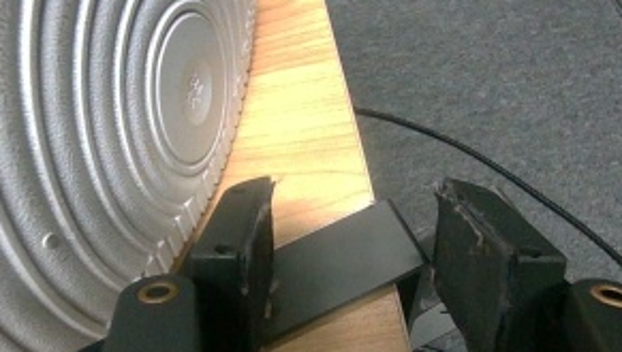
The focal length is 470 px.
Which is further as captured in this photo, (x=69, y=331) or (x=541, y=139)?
(x=541, y=139)

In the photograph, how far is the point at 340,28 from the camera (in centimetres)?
112.4

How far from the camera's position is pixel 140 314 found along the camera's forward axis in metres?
0.06

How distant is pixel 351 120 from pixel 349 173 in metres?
0.02

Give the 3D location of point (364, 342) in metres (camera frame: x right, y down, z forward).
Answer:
(0.013, 0.039, 0.108)

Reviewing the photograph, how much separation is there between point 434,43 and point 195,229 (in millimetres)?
1027

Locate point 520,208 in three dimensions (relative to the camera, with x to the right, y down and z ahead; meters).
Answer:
(0.369, 0.057, 0.815)

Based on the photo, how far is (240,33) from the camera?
0.485 feet

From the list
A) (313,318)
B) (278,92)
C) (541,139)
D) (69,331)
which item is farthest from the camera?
(541,139)

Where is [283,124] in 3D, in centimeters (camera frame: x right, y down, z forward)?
(-0.9, -1.6, 14.7)

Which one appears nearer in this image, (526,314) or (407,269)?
(526,314)

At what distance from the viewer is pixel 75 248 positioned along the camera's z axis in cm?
8.1

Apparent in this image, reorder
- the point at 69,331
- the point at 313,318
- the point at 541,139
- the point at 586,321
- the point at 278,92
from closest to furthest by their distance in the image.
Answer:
1. the point at 586,321
2. the point at 69,331
3. the point at 313,318
4. the point at 278,92
5. the point at 541,139

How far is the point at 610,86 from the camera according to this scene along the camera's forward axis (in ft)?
3.04

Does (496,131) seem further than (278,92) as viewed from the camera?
Yes

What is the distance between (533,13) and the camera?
106.6 centimetres

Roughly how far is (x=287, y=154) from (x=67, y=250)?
0.07 m

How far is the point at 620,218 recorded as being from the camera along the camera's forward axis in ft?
2.56

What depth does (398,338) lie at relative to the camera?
0.352 feet

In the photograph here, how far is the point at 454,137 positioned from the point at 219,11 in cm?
84.0

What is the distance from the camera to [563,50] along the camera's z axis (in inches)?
39.23

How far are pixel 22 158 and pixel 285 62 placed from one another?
105 millimetres
